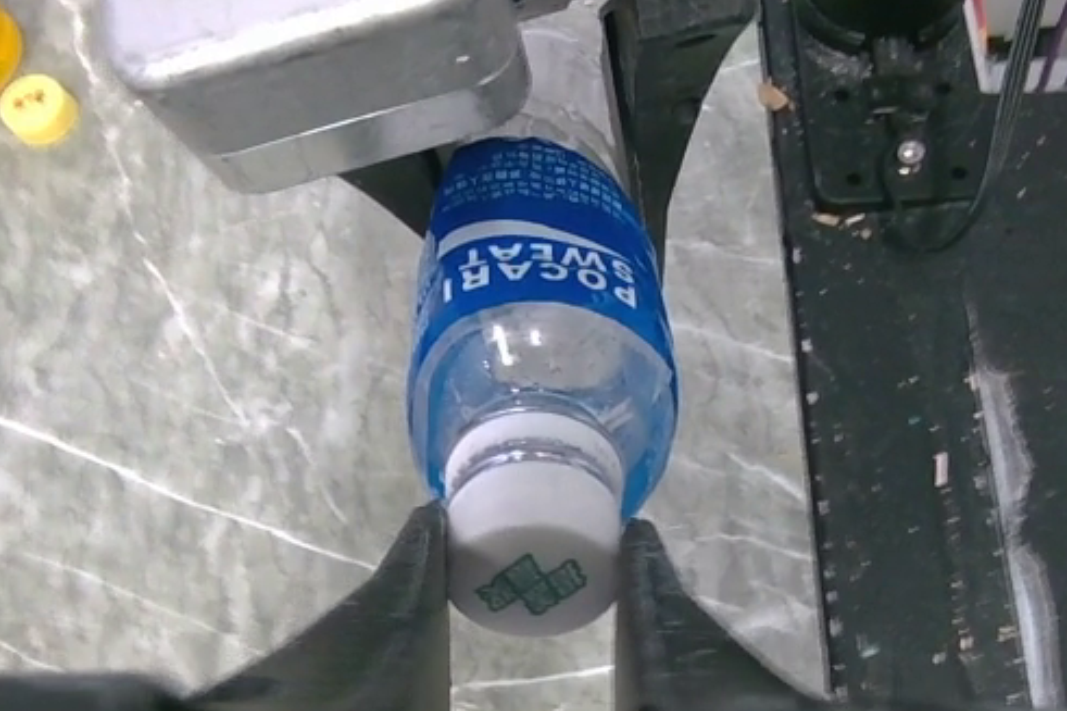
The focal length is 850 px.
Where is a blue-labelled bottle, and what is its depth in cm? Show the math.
Location: (540, 377)
Edge pixels: (409, 387), (676, 387)
Apparent size = 676 - 409 = 267 px
Real size ~ 4.9 cm
Distance = focal length * real size / apparent size = 850 * 4.9 / 267 = 15.6 cm
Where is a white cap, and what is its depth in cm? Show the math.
Location: (535, 522)
Edge pixels: (535, 414), (535, 635)
Apparent size = 635 - 414 = 221 px
Real size ~ 3.6 cm
Distance = focal length * real size / apparent size = 850 * 3.6 / 221 = 13.8 cm
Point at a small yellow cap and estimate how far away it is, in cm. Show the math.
Location: (38, 109)
Edge pixels: (11, 83), (64, 135)
Apparent size = sqrt((64 - 11)**2 + (135 - 83)**2) = 74 px
Real size ~ 3.4 cm
Distance = focal length * real size / apparent size = 850 * 3.4 / 74 = 39.1 cm
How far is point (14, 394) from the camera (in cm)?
34.4
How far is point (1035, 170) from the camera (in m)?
0.330
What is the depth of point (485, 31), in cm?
8.8
